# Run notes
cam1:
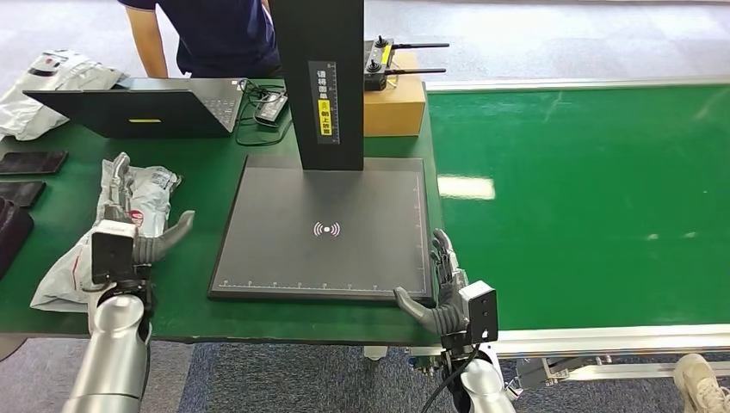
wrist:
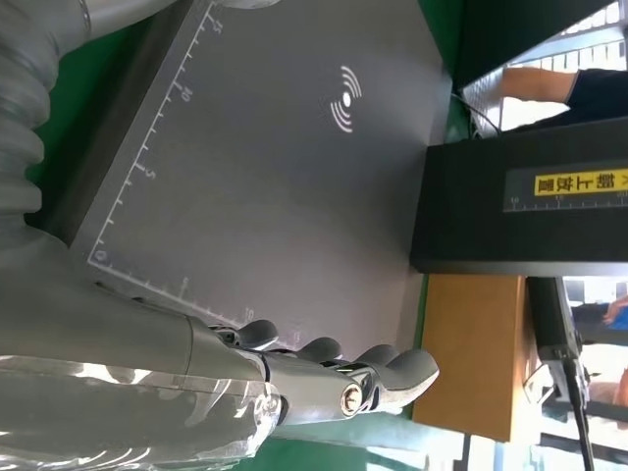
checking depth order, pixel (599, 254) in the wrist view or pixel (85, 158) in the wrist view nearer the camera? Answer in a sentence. Between pixel (85, 158) in the wrist view and pixel (599, 254) in the wrist view, the nearer to the camera turns out to be pixel (85, 158) in the wrist view.
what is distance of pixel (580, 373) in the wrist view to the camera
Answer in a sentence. Pixel (580, 373) in the wrist view is at a depth of 0.449m.
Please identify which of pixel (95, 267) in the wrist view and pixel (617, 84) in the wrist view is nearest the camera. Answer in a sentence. In the comparison between pixel (95, 267) in the wrist view and pixel (617, 84) in the wrist view, the closer to the camera is pixel (95, 267) in the wrist view.
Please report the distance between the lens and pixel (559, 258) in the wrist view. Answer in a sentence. From the lens, pixel (559, 258) in the wrist view is about 0.333m away.
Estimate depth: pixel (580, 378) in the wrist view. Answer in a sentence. The camera depth at pixel (580, 378) in the wrist view is 0.455m.
